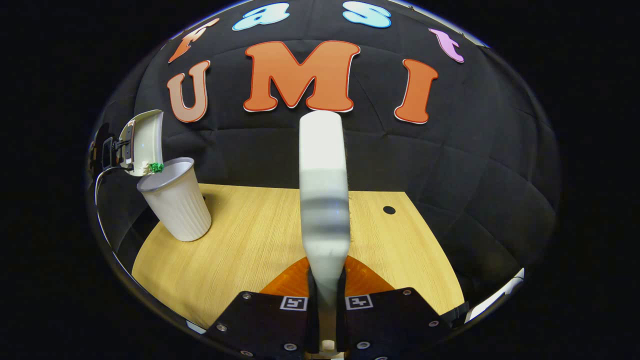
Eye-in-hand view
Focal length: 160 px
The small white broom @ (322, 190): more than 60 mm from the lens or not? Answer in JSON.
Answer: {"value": true}
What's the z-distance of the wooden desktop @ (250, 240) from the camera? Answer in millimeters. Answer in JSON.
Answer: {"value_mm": 365}
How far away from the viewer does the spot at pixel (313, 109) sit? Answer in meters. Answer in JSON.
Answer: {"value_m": 0.454}
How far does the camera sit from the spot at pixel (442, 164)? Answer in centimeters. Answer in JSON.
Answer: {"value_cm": 51.1}
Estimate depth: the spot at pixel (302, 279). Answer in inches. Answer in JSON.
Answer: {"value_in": 3.8}
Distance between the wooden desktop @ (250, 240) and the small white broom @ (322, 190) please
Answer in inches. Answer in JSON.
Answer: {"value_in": 14.1}
